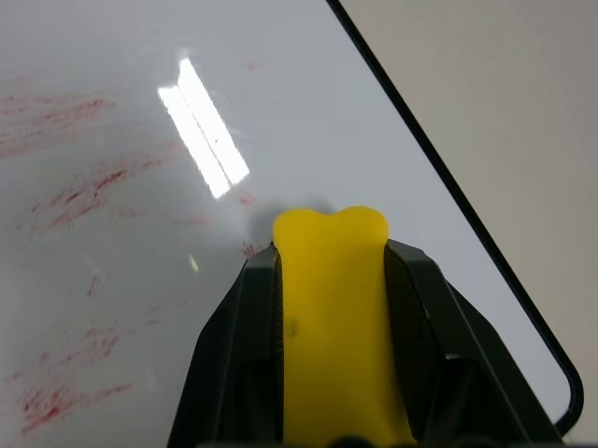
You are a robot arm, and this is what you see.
I'd like the distance from the camera to the red drawings at [79, 182].
10.7 cm
I'd like the distance from the camera to the spot at pixel [96, 159].
10.9 cm
I'd like the distance from the camera to the eraser at [334, 317].
8.7 cm
I'd like the distance from the camera to the spot at pixel [80, 168].
10.8 cm
I'd like the distance from the camera to the spot at pixel [220, 242].
10.9 cm
I'd like the distance from the camera to the spot at pixel [291, 334].
8.4 cm
